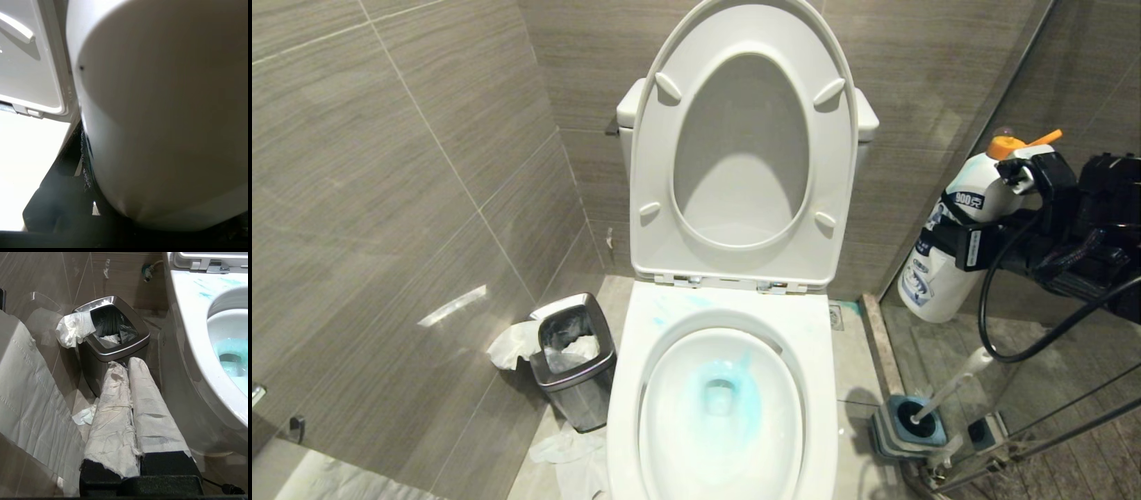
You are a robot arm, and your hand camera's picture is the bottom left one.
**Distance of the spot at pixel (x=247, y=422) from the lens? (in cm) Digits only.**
37.2

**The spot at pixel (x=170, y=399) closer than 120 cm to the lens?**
yes

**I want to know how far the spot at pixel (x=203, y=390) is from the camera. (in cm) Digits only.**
43.6

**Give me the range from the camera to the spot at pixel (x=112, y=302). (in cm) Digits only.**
71.1

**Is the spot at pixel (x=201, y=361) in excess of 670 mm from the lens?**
no

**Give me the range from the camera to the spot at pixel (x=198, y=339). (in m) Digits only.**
0.466

